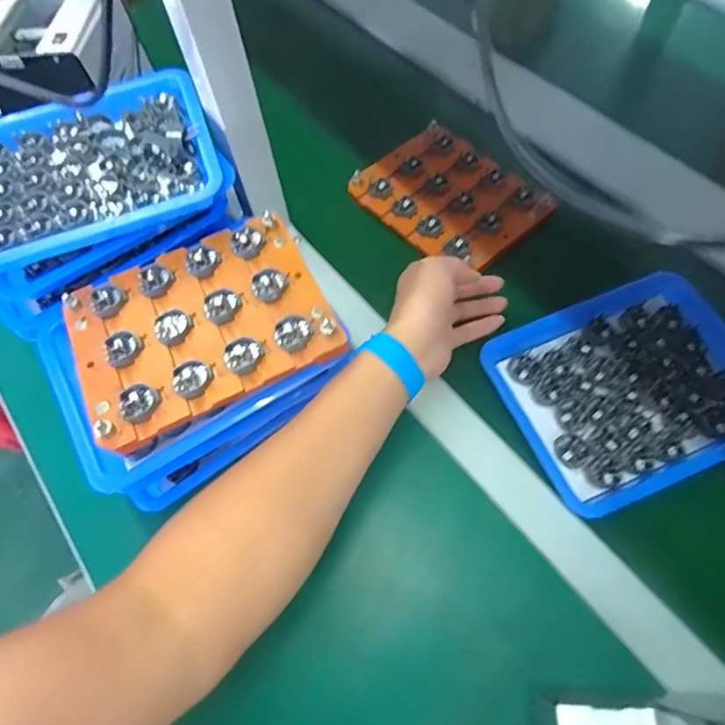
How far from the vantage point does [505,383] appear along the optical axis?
47.9 centimetres

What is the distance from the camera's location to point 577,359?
1.587 ft

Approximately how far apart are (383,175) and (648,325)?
324 mm

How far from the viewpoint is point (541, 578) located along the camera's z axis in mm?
381

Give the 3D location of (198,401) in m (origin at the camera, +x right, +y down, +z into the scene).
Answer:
(-0.117, 0.028, 0.376)

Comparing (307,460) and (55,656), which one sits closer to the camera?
(55,656)

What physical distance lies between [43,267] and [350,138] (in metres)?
0.87

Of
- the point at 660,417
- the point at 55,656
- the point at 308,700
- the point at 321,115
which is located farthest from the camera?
the point at 321,115

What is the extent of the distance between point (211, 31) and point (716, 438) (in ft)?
1.70

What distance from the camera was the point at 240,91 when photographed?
43.6cm

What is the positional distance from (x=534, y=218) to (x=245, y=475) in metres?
0.41

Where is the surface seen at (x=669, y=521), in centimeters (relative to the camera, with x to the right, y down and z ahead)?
(32.5, 16.9, 55.7)

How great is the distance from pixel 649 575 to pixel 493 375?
0.899 ft

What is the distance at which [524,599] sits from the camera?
0.38 metres

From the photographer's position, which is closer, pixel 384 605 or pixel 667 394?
pixel 384 605

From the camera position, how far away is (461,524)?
415 mm

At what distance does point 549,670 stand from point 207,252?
1.316ft

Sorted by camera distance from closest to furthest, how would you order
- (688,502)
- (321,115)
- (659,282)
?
(659,282), (688,502), (321,115)

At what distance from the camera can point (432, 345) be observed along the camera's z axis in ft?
1.34

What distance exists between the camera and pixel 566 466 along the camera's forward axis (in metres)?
0.44

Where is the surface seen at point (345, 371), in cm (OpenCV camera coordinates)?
(-1.3, 0.7, 39.8)

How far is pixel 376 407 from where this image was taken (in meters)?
0.39

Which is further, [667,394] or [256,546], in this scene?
[667,394]
